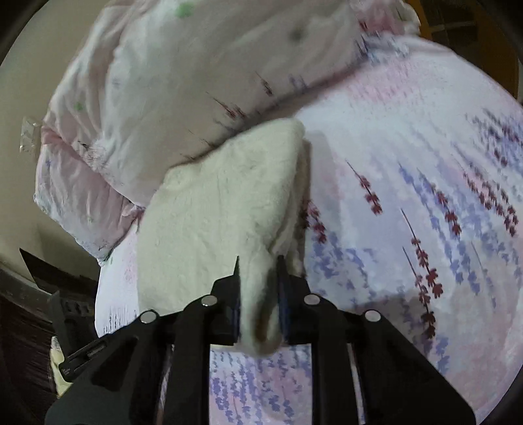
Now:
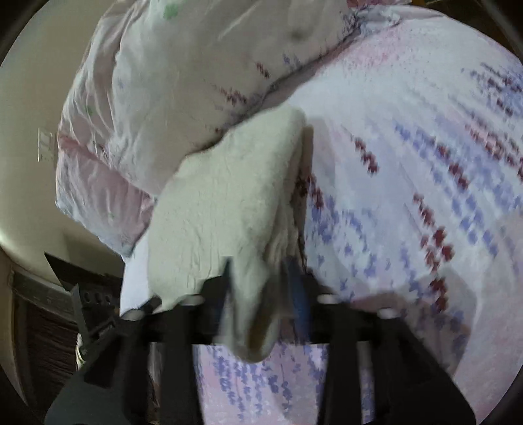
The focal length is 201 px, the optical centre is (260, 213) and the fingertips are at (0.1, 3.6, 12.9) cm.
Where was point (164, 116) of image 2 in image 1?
[158, 124]
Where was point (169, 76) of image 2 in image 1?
[170, 82]
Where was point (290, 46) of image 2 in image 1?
[298, 66]
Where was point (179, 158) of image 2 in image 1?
[166, 168]
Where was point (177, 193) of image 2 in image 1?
[172, 200]
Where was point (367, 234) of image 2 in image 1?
[368, 273]
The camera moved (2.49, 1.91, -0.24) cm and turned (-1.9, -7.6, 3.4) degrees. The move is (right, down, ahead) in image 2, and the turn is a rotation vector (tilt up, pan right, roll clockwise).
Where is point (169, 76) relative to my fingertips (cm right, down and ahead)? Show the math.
Match in image 1: (170, 82)
Lens distortion: too large to triangulate
Estimated depth ≈ 18.7 cm
Right of the camera ≈ -11.2 cm
Down from the camera ≈ -17.0 cm
Offset = (right, down, depth) − fingertips = (-11.2, -17.0, 18.7) − (0.1, 3.6, 12.9) = (-11.3, -20.6, 5.8) cm
Between the fingers? no
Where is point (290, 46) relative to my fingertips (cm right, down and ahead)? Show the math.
Match in image 1: (298, 66)
Lens distortion: noticeable, but triangulation still works here
With the camera's turn undone = (298, 66) rotated by (1.9, 7.6, -3.4) degrees = (318, 48)
Disparity in x = 318 − 290 = 28 px
Pixels from centre = 318 − 260 = 58 px
Depth = (focal length × move right − pixels from centre × move ahead) ÷ disparity = (201 × 2.49 − 58 × (-0.24)) ÷ 28 = (500.49 − (-13.92)) ÷ 28 = 514.41 ÷ 28 = 18.4 cm
Right of the camera ≈ 3.8 cm
Down from the camera ≈ -20.9 cm
Offset = (right, down, depth) − fingertips = (3.8, -20.9, 18.4) − (0.1, 3.6, 12.9) = (3.7, -24.5, 5.5) cm
Between the fingers? no
